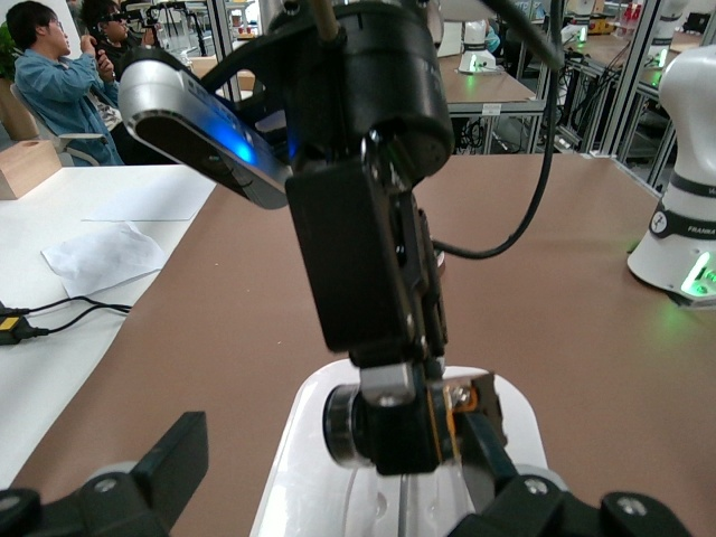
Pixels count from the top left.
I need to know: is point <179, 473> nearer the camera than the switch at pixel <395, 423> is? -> yep
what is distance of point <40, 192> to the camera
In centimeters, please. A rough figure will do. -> 126 cm
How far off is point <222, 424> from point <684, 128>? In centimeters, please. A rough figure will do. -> 83 cm
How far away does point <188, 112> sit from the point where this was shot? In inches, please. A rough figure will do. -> 8 in
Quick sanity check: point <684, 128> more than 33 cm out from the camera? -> yep
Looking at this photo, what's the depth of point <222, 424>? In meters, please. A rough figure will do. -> 0.59 m
